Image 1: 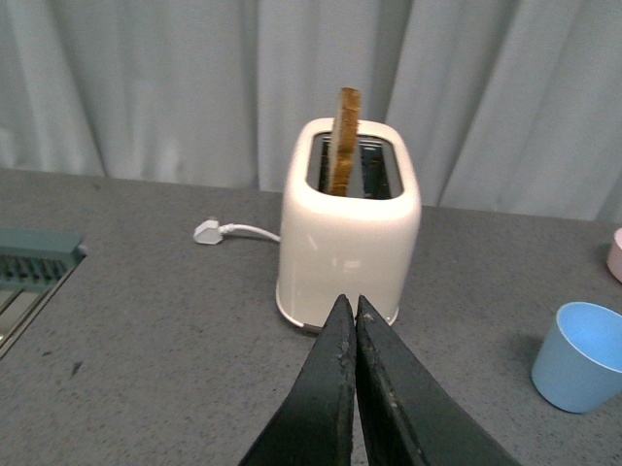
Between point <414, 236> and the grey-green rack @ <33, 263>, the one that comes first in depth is point <414, 236>.
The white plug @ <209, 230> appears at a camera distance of 52.4 cm.
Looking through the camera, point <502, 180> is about 60.8 cm away.
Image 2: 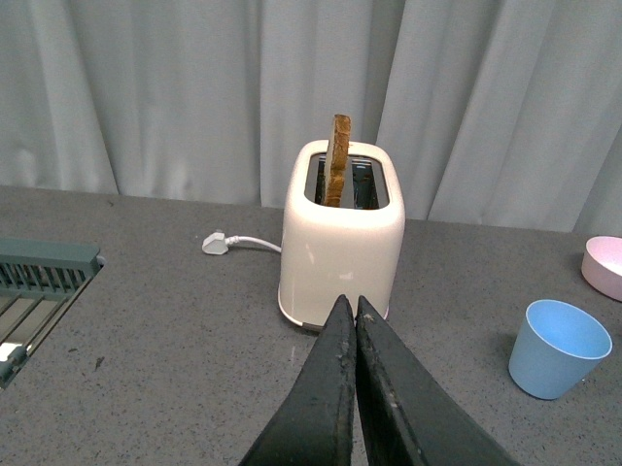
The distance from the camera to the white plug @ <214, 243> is 57.5 cm.
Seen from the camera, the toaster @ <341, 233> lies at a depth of 37.9 cm.
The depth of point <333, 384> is 6.8 cm.
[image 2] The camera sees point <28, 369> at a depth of 40.2 cm.
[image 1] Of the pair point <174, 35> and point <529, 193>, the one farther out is point <529, 193>.
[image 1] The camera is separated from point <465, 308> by 46.7 cm.
